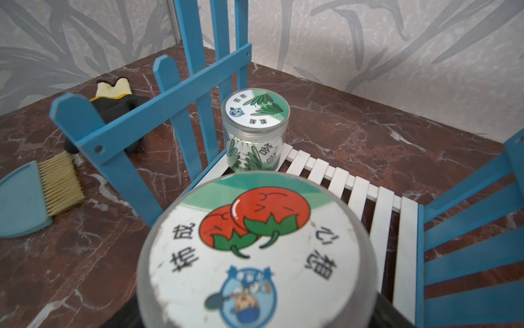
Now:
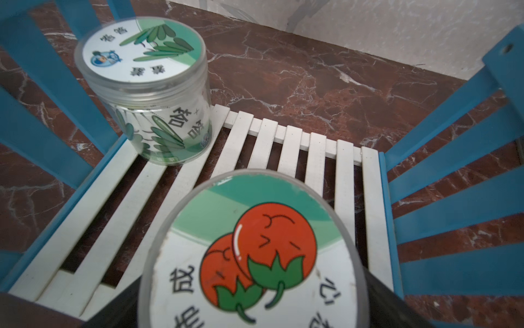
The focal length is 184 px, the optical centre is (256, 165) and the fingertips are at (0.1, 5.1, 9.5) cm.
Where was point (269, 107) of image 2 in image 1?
[323, 150]
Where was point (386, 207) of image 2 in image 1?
[418, 251]
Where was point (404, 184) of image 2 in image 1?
[437, 234]
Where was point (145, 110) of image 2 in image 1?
[249, 142]
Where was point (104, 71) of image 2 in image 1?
[235, 119]
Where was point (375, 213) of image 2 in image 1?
[406, 253]
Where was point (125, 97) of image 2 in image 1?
[241, 134]
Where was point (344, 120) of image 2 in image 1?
[389, 172]
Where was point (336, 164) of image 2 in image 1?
[375, 206]
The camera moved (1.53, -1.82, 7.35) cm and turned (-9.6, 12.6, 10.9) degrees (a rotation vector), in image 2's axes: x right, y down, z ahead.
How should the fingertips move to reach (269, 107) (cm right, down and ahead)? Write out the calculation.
In image 1: (323, 150)
Lens distortion: small
With the camera's turn undone = (323, 150) rotated by (9.6, -12.6, -10.9) degrees = (275, 111)
Disparity in x = 275 - 269 = 6 px, too small to triangulate
Depth by eye: about 26.8 cm
Right of the camera: about 1.9 cm
Down from the camera: about -7.9 cm
Offset = (right, down, depth) - fingertips = (1.9, -7.9, 26.8) - (0.1, 5.1, 9.5) = (1.8, -13.0, 17.3) cm
Between the fingers? no
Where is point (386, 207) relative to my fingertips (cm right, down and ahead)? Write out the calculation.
In image 1: (418, 251)
Lens distortion: small
With the camera's turn undone = (418, 251) rotated by (9.6, -12.6, -10.9) degrees = (360, 184)
Disparity in x = 360 - 386 = -26 px
Pixels from centre = 360 - 256 = 104 px
Depth = (focal length * move right - pixels from centre * move ahead) / disparity = (184 * 1.53 - 104 * 7.35) / (-26) = (281.52 - 764.4) / (-26) = -482.88 / (-26) = 18.6 cm
Right of the camera: about 13.2 cm
Down from the camera: about 3.9 cm
Offset = (right, down, depth) - fingertips = (13.2, 3.9, 18.6) - (0.1, 5.1, 9.5) = (13.1, -1.2, 9.1) cm
Between the fingers? no
